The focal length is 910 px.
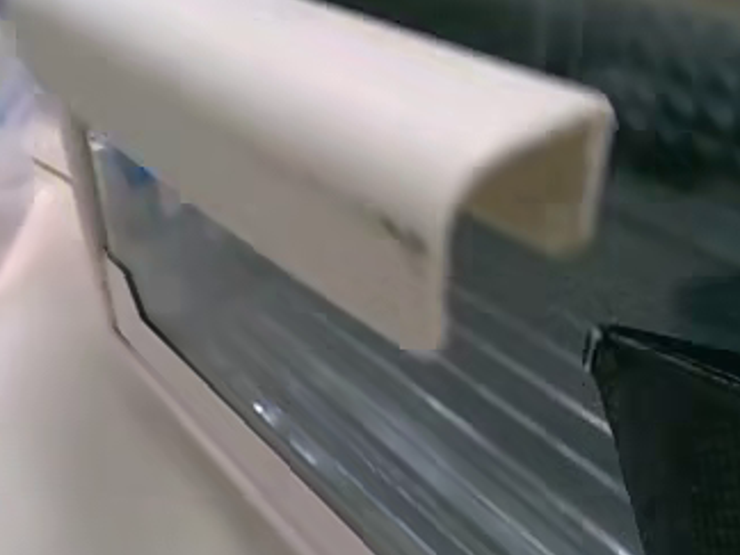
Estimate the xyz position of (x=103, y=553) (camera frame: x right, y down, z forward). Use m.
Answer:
(-0.079, 0.083, 0.260)

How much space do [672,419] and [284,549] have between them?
193 millimetres

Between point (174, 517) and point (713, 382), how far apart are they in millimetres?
220

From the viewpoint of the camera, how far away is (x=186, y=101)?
139 millimetres

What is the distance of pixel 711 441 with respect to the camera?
0.267 feet

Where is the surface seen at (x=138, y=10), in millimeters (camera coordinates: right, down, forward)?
(-39, -45, 150)

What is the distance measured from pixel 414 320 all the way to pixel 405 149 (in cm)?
1.9

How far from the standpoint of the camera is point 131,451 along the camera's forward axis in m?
0.298

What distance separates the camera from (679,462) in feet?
0.285

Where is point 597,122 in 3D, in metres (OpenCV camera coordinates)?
(0.025, -0.018, 0.107)

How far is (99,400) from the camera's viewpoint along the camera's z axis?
32.4 cm

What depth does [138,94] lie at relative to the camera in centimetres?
15.1

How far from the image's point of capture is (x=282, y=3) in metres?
0.146

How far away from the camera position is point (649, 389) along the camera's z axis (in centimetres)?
9.3

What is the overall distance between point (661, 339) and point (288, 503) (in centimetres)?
15.5

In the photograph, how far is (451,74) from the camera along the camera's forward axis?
0.114m
